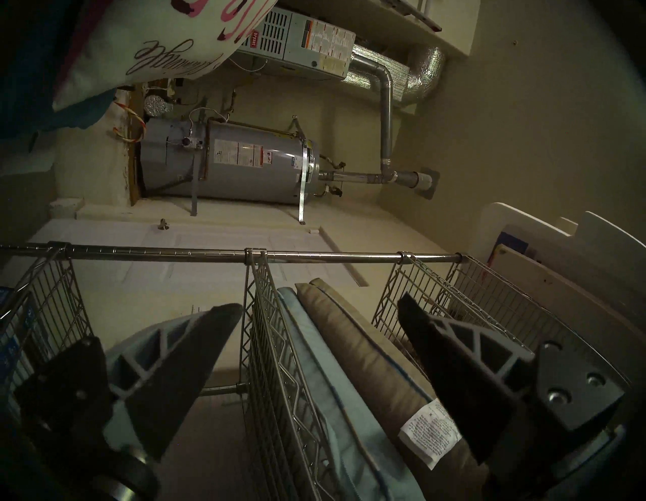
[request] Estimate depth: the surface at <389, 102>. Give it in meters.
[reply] 1.96 m
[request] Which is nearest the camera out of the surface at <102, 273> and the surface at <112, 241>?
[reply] the surface at <102, 273>
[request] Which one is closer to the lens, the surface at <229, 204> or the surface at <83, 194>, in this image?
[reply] the surface at <83, 194>
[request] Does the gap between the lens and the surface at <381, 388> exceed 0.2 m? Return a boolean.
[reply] true
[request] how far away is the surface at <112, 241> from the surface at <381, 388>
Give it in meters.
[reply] 1.63 m
